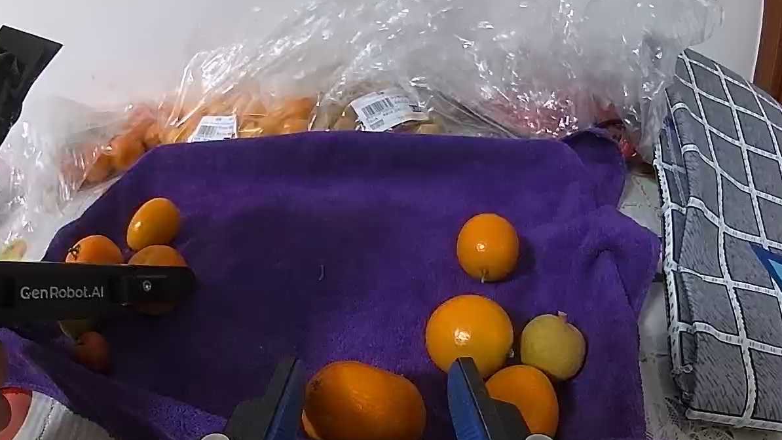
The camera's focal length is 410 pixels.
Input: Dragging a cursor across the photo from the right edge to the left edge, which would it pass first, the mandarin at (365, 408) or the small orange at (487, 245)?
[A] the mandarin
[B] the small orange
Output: [B]
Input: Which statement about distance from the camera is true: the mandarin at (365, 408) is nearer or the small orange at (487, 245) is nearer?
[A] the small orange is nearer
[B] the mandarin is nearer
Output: [B]
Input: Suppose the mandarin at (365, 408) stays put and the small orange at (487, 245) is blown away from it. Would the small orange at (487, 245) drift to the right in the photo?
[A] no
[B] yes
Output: [B]
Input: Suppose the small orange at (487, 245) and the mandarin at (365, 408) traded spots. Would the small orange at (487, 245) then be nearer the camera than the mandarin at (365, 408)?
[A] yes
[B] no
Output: [A]
